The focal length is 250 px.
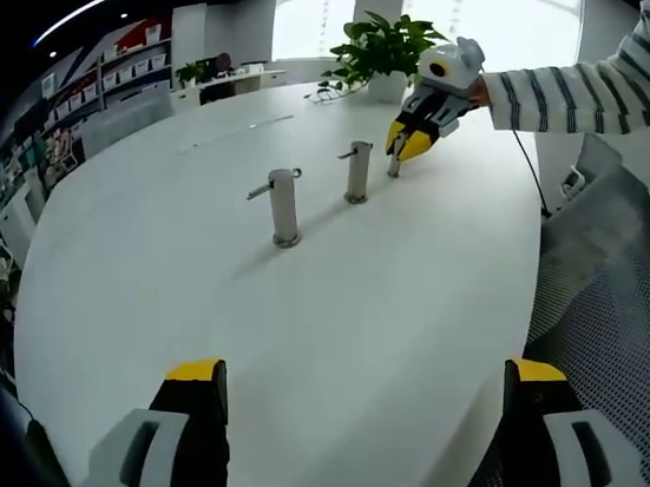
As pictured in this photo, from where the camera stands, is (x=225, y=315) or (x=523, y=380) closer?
(x=523, y=380)

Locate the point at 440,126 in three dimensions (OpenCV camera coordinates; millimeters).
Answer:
(142, -152, 268)

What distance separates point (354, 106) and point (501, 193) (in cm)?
52.7

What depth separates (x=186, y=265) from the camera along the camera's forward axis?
201mm

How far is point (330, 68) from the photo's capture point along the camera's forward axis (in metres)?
2.67

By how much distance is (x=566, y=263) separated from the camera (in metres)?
0.18

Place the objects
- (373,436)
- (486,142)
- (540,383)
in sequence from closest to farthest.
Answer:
(540,383), (373,436), (486,142)

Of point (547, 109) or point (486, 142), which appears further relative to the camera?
point (486, 142)

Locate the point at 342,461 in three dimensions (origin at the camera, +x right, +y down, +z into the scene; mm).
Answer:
(4, 116, 95)

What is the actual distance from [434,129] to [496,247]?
168 millimetres

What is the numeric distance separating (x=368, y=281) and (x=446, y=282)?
66 mm

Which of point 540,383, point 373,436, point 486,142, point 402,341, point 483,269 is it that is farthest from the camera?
point 486,142

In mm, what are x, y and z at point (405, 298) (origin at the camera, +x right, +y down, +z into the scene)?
(59, 41, 176)

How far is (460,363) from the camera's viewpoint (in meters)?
0.13

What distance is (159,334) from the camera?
0.15 m

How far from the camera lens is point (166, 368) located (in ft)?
0.43

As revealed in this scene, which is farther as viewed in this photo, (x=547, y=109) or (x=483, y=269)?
(x=547, y=109)

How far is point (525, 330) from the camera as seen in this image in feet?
0.47

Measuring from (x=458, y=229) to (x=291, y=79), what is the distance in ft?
12.62

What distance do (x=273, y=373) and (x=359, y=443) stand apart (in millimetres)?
66

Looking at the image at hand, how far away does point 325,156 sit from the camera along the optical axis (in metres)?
0.37

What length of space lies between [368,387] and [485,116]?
1333mm

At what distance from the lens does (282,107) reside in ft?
2.14
